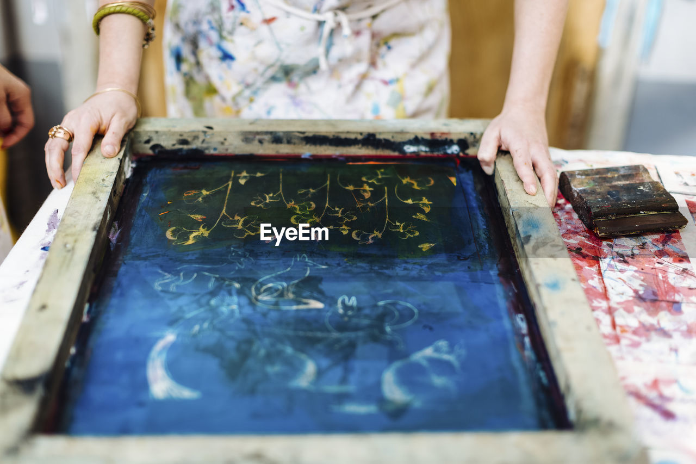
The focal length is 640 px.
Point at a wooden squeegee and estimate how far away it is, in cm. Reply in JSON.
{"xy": [621, 200], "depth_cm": 72.3}
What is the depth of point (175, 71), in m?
0.926
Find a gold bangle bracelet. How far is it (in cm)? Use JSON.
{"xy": [120, 91], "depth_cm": 80.6}
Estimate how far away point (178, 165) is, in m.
0.767
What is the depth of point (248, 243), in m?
0.669
